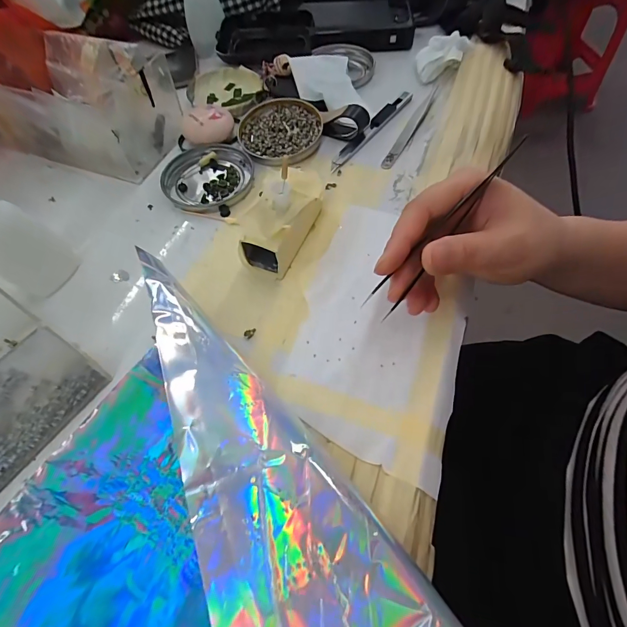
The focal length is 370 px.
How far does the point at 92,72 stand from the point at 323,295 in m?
0.300

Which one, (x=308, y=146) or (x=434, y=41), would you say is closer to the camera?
(x=308, y=146)

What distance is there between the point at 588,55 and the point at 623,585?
77.85 inches

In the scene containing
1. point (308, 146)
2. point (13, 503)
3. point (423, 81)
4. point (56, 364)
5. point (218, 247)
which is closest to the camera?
point (13, 503)

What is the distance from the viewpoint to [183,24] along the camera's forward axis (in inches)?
17.44

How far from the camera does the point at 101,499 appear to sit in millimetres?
207

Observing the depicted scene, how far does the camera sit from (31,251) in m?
0.265

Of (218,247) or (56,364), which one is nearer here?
(56,364)

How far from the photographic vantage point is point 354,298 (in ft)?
0.869

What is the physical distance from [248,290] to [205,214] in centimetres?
8.9

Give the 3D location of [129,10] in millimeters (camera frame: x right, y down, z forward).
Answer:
(-228, -375, 462)

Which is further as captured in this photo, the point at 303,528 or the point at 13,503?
the point at 13,503

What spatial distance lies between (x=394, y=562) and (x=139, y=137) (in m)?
0.359

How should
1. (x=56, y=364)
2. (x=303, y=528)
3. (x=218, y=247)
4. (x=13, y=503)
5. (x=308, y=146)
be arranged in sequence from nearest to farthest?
(x=303, y=528), (x=13, y=503), (x=56, y=364), (x=218, y=247), (x=308, y=146)

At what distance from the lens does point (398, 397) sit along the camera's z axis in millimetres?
227

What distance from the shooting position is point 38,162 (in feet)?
1.173

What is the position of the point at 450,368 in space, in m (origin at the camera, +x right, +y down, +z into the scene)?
(0.089, 0.036, 0.243)

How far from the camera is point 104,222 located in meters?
0.320

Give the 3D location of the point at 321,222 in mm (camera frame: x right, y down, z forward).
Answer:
(7, -75, 305)

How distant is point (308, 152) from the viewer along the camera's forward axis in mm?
339

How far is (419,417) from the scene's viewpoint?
8.74 inches

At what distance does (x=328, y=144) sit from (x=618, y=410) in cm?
32.7

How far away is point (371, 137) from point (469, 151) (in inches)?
3.55
